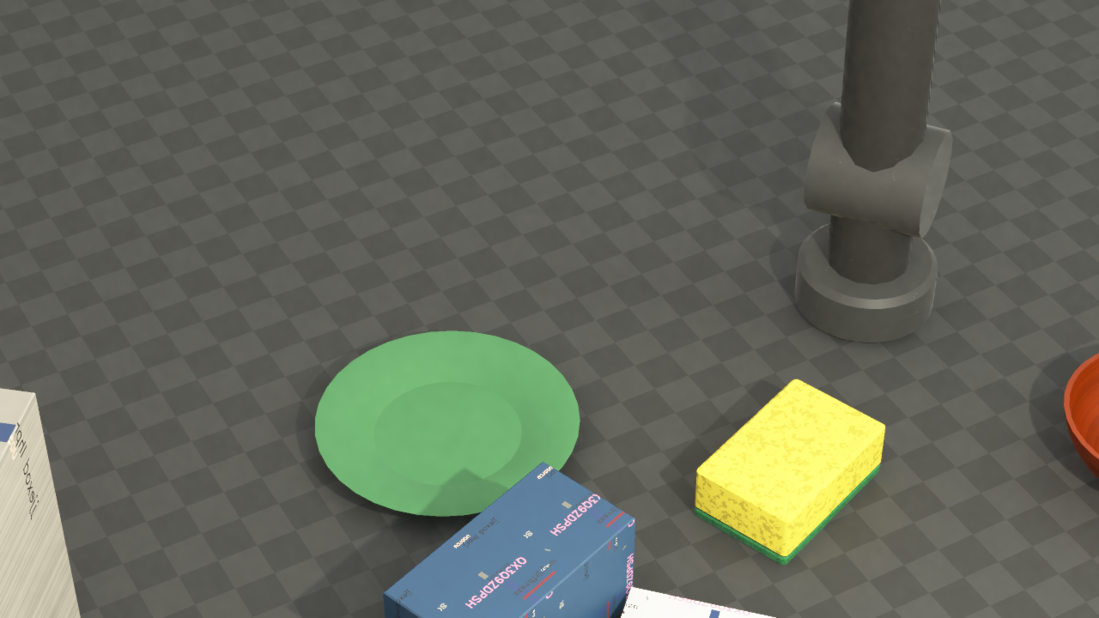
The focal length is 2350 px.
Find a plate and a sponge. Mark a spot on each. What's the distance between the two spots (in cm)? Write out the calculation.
Plate: at (445, 421), depth: about 136.1 cm
Sponge: at (789, 470), depth: about 128.6 cm
Difference across the image: about 19.3 cm
Depth difference = 136.1 - 128.6 = 7.5 cm
Total distance = sqrt(difference across the image^2 + depth difference^2) = sqrt(19.3^2 + 7.5^2) = 20.7 cm
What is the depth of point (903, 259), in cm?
140.3
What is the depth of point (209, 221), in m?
1.50
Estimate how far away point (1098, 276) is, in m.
1.46
